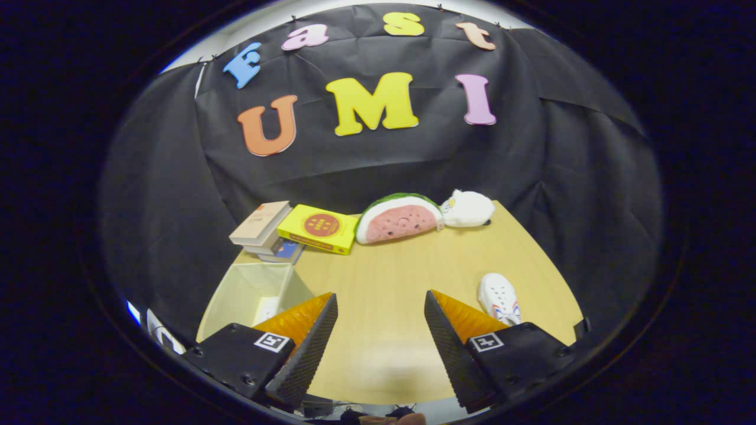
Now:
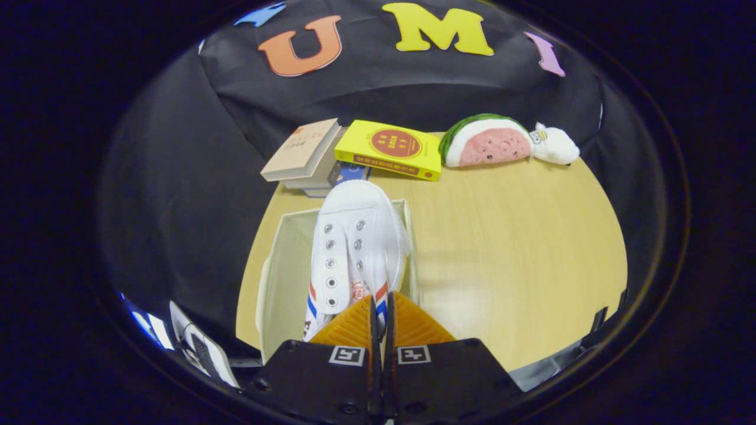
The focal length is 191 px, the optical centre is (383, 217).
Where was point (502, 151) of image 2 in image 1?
[401, 227]
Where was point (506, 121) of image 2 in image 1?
[408, 199]
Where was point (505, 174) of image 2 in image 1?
[411, 245]
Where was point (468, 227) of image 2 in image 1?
[361, 289]
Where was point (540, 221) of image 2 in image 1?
[435, 282]
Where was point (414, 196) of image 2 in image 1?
[329, 268]
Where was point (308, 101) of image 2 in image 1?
[271, 181]
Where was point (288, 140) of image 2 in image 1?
[252, 215]
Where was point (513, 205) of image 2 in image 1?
[409, 271]
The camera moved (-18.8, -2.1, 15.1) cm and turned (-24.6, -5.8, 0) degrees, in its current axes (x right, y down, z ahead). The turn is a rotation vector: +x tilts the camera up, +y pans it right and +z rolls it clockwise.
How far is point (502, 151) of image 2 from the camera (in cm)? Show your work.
In image 1: (401, 227)
Lens distortion: too large to triangulate
Depth by eye ≈ 40.5 cm
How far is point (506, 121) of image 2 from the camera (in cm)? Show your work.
In image 1: (408, 199)
Lens distortion: too large to triangulate
Depth by eye ≈ 36.9 cm
